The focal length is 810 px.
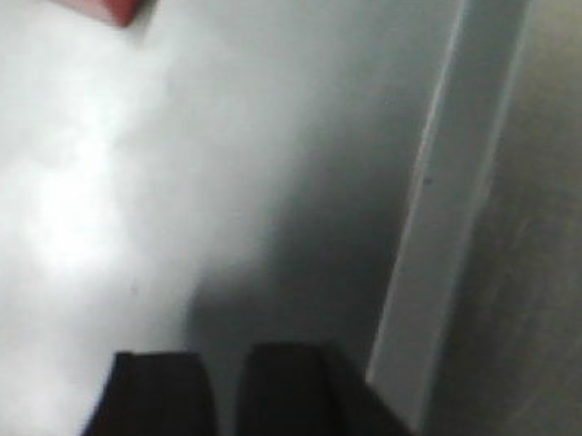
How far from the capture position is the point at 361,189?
0.199 meters

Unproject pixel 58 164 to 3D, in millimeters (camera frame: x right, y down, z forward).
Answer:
(-56, -13, 194)

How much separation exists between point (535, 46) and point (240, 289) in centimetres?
9.3

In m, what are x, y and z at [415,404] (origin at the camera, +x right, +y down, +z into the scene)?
(0.028, 0.042, 0.189)

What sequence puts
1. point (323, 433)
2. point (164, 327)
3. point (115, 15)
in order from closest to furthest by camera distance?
point (323, 433) < point (115, 15) < point (164, 327)

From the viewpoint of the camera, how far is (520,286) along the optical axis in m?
0.207

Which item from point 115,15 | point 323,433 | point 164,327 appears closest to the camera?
point 323,433

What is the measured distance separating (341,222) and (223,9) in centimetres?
5.9

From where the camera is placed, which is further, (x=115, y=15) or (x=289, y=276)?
(x=289, y=276)

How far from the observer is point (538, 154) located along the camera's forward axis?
0.675ft

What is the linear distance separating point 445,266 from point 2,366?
10.7cm

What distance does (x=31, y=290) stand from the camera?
7.62 inches

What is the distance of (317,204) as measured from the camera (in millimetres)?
199

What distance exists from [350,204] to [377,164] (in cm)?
1.2

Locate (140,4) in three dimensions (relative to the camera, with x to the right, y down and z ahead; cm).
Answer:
(-3.6, -5.2, 19.3)

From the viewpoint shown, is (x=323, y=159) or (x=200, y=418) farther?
(x=323, y=159)

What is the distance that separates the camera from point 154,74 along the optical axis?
7.67 inches

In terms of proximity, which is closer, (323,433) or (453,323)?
(323,433)

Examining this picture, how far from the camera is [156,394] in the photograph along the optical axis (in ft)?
0.335

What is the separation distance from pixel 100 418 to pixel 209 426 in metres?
0.013

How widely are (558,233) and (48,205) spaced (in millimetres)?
124

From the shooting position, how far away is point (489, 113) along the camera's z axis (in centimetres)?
19.1

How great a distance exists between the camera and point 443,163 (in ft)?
0.646
